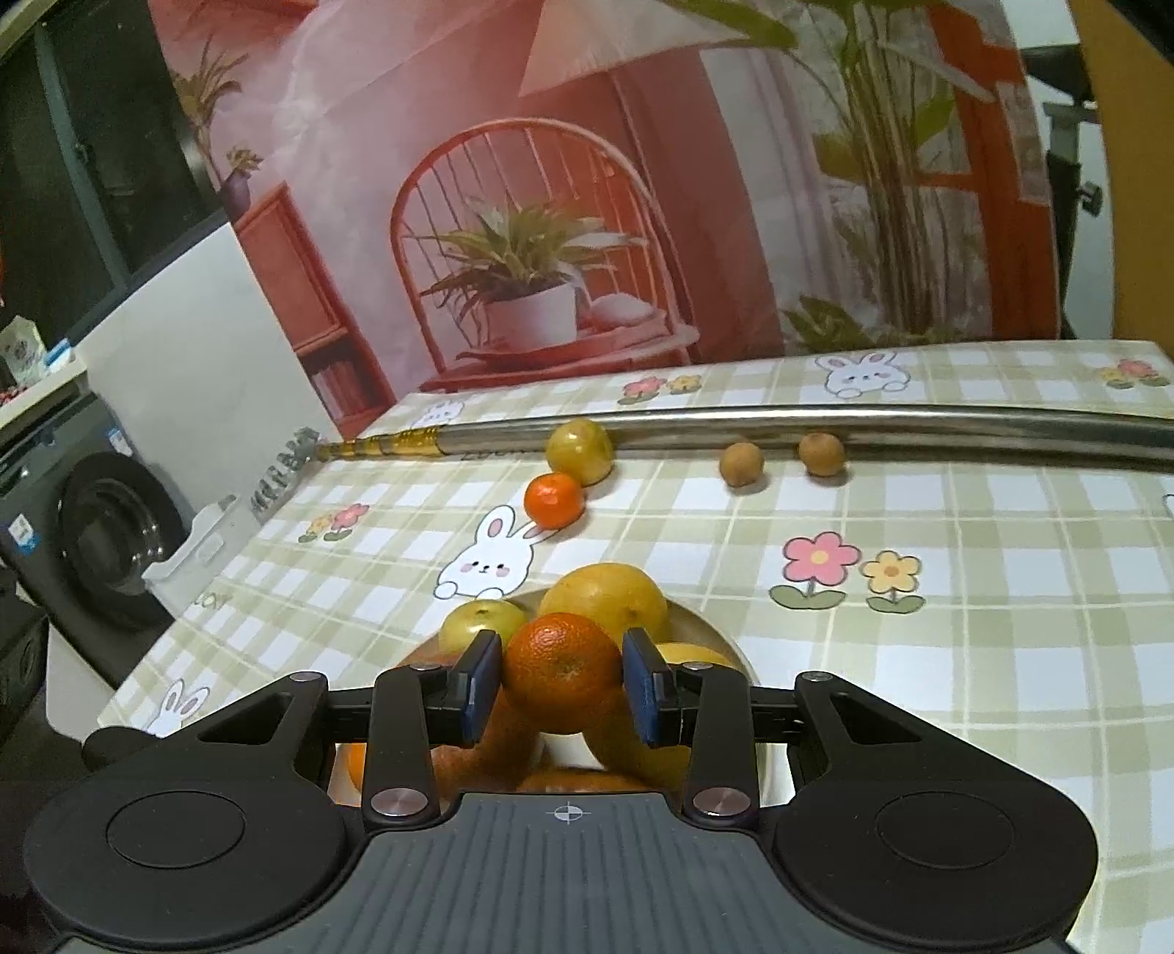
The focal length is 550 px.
1. Is the washing machine at (95, 478) nearer the camera than the tangerine at (560, 664), or is it the reverse?
The tangerine
2. I'm wondering whether the yellow-green fruit at (580, 448) is less wide than 8.2 cm. (Y/N)
Y
3. Depth of the yellow-green fruit at (580, 448) from the viewer?
~38.6 cm
4. Measure how far the yellow-green fruit at (580, 448) and the washing machine at (95, 478) are from each other.
~149.6 cm
